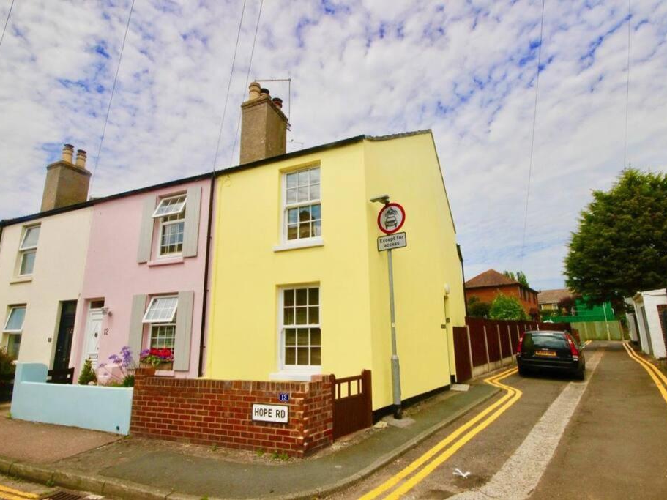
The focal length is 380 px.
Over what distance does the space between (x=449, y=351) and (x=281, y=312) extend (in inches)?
230

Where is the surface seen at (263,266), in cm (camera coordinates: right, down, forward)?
(-164, 39, 889)

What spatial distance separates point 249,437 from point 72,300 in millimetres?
9295

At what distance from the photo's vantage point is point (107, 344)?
34.7 ft

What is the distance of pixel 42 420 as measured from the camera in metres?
7.95

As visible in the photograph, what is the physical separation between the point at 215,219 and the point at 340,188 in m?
3.78

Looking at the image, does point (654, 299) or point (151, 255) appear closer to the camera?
point (151, 255)

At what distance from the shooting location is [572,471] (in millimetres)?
4573

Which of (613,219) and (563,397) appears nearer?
(563,397)

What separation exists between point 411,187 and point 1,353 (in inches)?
475

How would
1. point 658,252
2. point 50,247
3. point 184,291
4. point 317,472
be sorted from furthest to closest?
point 658,252 > point 50,247 > point 184,291 > point 317,472

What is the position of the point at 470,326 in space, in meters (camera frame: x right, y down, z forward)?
(4.88, 2.74, 13.55)

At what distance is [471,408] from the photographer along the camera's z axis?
812cm

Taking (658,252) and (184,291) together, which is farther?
(658,252)

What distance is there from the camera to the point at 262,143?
1081cm

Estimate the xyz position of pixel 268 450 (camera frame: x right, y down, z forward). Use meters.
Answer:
(-0.94, 2.88, 5.47)

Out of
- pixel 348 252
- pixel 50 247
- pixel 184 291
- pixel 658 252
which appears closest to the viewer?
pixel 348 252

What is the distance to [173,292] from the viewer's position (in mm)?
10192

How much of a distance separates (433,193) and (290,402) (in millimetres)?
9037

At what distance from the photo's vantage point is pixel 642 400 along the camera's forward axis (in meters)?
8.34

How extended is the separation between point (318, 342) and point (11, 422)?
6.66 meters

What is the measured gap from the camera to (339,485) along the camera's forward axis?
4.30m

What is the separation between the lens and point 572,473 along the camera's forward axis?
4507mm
